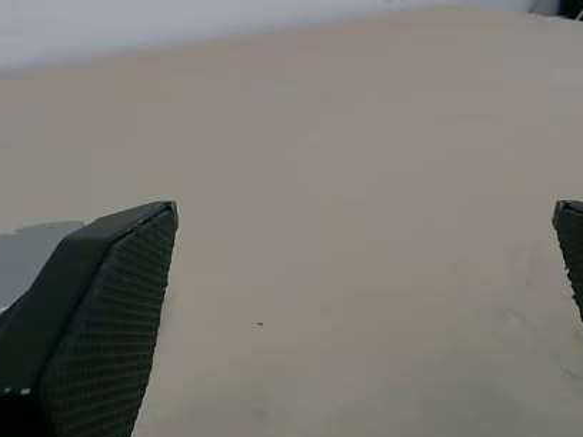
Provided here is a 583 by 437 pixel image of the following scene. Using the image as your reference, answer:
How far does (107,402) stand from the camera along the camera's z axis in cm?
7.3

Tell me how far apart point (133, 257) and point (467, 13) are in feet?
2.60

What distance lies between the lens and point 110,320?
0.241 feet

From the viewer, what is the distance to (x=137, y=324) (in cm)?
8.5

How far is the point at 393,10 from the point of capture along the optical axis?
79.3 cm

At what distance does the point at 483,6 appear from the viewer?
0.84m

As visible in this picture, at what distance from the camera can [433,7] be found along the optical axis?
0.81 meters

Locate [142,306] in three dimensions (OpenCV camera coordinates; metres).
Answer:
(-0.022, 0.013, 0.087)

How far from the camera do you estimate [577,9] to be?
86.2 cm

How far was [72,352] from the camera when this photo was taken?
6.3cm

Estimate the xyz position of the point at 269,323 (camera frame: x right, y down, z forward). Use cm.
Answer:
(-0.8, 4.1, 22.6)

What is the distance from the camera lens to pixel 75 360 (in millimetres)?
64

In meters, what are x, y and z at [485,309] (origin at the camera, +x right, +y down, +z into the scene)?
(0.076, 0.035, 0.219)
